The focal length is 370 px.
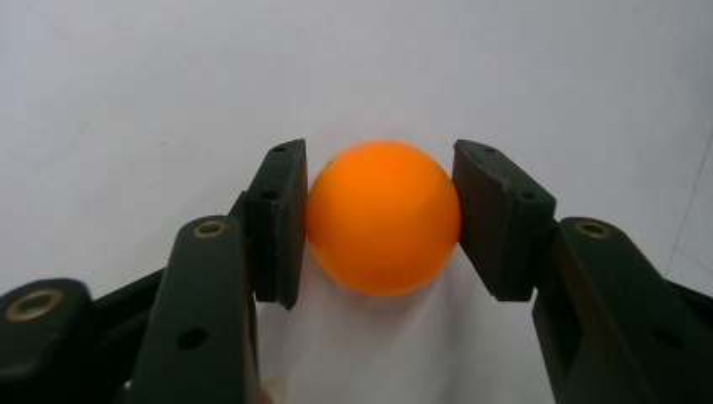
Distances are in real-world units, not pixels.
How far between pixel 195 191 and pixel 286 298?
0.05 m

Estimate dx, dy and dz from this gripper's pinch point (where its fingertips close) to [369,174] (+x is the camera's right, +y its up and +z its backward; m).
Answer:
(-0.002, 0.002, 0.018)

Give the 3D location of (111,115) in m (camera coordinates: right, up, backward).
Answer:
(-0.080, 0.029, -0.119)

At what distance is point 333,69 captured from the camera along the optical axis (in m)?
0.14

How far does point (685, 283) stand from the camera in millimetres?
125

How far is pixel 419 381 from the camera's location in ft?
0.34

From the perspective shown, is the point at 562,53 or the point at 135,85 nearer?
the point at 135,85

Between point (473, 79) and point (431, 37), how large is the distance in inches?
1.00

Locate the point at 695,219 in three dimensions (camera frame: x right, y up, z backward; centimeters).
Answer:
(12.7, -0.7, -13.6)

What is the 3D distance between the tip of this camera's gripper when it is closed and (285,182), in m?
0.03

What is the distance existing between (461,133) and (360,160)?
5.8 centimetres

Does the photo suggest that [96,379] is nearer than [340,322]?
Yes

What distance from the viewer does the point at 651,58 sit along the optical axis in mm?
164

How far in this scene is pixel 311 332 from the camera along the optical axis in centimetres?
10.3

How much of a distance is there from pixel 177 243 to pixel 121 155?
0.203 feet

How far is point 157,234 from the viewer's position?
0.351 feet

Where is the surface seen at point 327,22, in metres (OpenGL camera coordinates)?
(-0.012, 0.072, -0.146)

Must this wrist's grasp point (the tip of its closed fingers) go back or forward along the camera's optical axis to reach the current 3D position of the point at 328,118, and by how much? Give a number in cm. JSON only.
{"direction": "forward", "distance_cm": 2.2}

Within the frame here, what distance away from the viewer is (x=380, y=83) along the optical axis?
5.45 inches

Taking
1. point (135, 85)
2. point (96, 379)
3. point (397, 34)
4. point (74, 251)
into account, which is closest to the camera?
point (96, 379)

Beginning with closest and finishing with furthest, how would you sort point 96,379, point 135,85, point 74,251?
point 96,379 < point 74,251 < point 135,85

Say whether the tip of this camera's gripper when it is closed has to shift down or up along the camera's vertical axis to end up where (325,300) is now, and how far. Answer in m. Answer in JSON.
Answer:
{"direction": "down", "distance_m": 0.033}

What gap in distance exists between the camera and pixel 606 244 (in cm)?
7.2

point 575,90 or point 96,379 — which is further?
point 575,90

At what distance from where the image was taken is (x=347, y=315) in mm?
106

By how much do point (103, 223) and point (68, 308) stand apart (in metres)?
0.06

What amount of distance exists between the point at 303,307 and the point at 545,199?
0.07 meters
